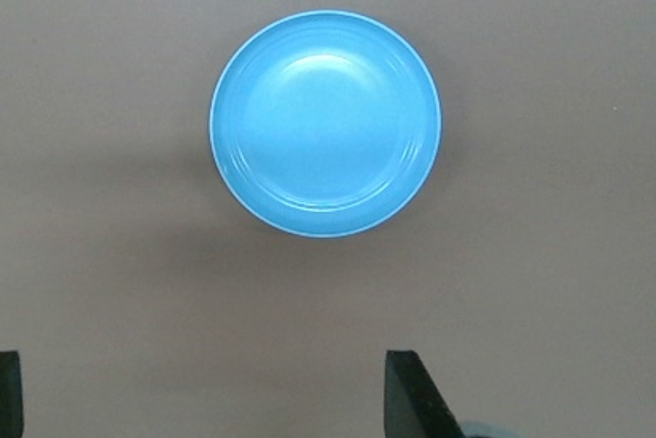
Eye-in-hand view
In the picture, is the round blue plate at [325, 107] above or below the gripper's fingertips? above
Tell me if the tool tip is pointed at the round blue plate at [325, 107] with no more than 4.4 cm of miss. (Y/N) N
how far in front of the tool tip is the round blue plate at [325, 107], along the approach approx. 386 mm
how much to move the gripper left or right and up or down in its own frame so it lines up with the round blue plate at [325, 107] 82 mm right / 49 mm up
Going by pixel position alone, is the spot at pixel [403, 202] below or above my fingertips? above
